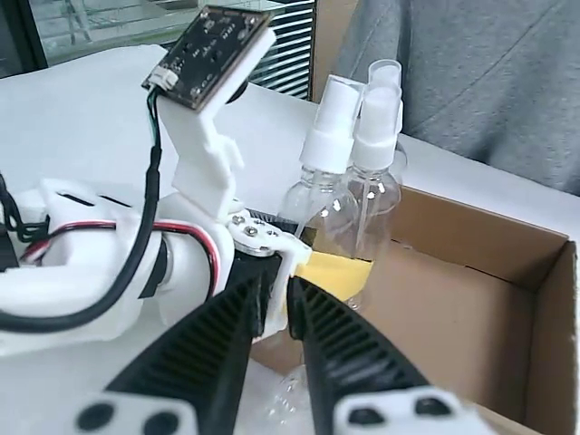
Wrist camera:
Checking: how far is pixel (244, 41) from my camera right now? Roughly is fine. Answer in a sentence.
Along the camera's viewing axis, pixel (244, 41) is 12 cm out.
Give me the depth of pixel (93, 133). Roughly is fine. Answer in a sentence.
Pixel (93, 133) sits 45 cm from the camera.
Please give distance of pixel (523, 219) from pixel (116, 103). Roughly is fine. Answer in a sentence.
The vector from pixel (523, 219) to pixel (116, 103) has a length of 47 cm.
When you look at this photo, can you tell me which of the two, pixel (116, 103) or pixel (58, 247), is positioned farther away from the camera that took it? Answer in a sentence.
For pixel (116, 103) versus pixel (58, 247), the deeper object is pixel (116, 103).
How far off is pixel (93, 133) from pixel (244, 41)? Roughly is fine. Answer in a sentence.
Measured point to point, pixel (244, 41) and pixel (93, 133) are 39 cm apart.
